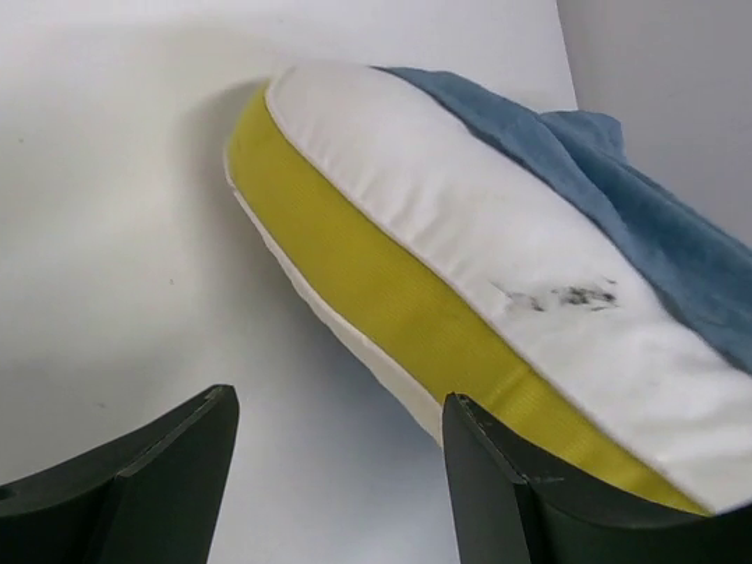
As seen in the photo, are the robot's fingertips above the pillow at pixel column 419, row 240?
no
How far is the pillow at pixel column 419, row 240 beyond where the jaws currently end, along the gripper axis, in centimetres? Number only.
7.3
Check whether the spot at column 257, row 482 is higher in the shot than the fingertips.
no
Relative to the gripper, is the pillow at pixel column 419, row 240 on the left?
no
